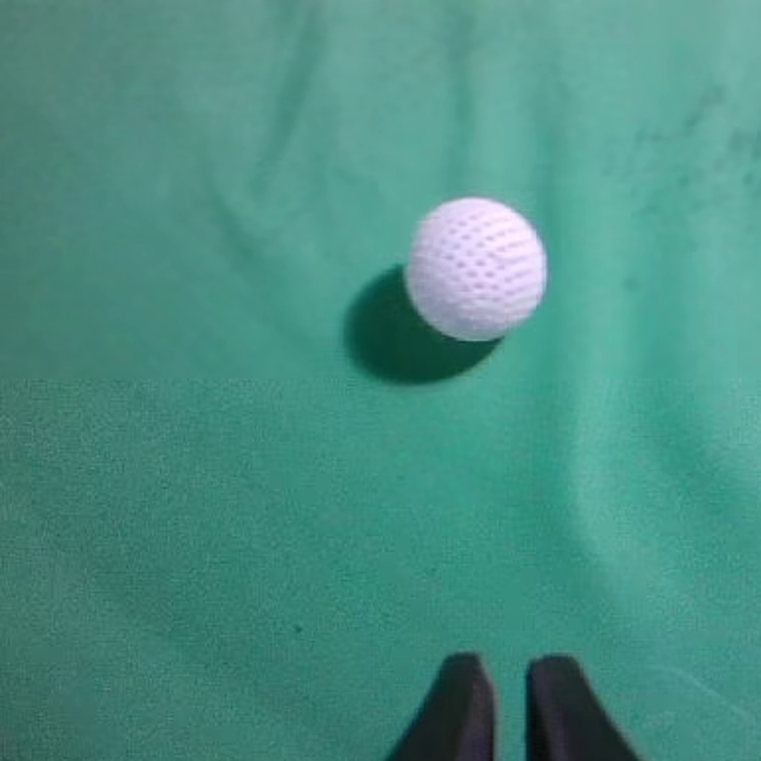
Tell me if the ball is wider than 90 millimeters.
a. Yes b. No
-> b. No
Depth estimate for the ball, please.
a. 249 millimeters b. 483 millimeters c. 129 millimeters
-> a. 249 millimeters
